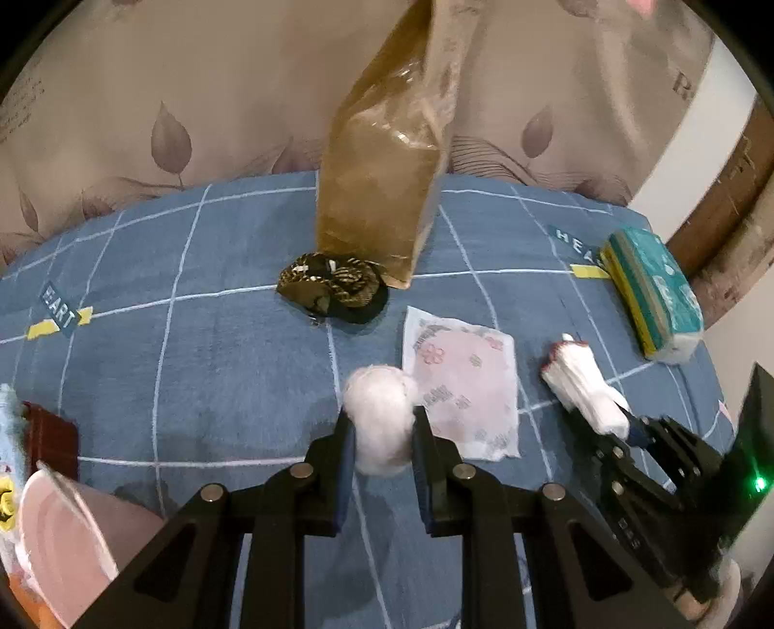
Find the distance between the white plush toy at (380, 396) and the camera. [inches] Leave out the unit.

4.4

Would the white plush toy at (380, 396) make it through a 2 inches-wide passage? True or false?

True

